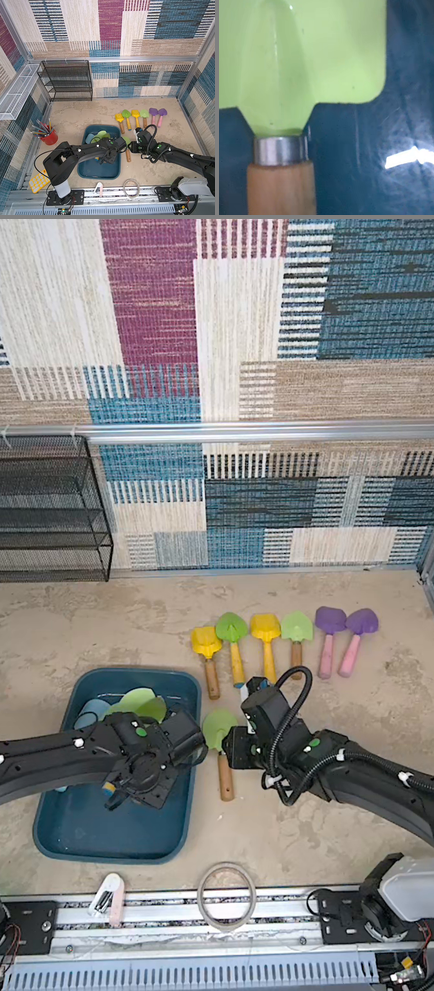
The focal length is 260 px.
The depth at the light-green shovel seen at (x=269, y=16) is 0.08m.
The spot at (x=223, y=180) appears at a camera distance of 0.10m.
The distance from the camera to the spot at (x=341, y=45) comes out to 0.09m.
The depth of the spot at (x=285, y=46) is 0.08m.
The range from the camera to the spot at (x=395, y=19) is 0.08m.
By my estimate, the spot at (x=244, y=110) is 0.08m from the camera.
